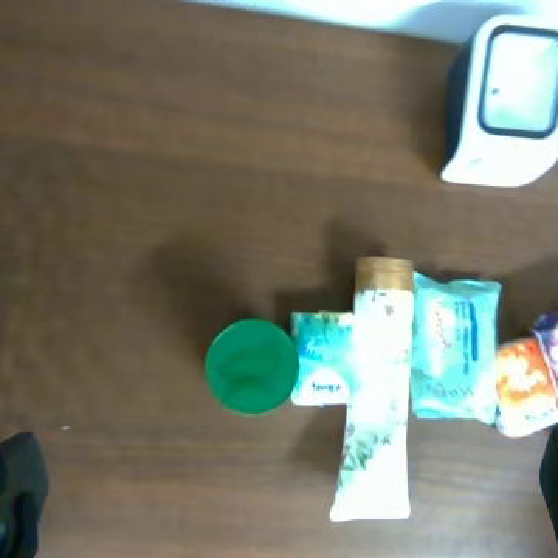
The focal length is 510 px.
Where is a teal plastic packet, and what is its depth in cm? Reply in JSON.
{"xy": [453, 380], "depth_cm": 41.8}
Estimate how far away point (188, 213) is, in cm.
44.0
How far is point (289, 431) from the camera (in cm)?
43.0
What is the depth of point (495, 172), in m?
0.45
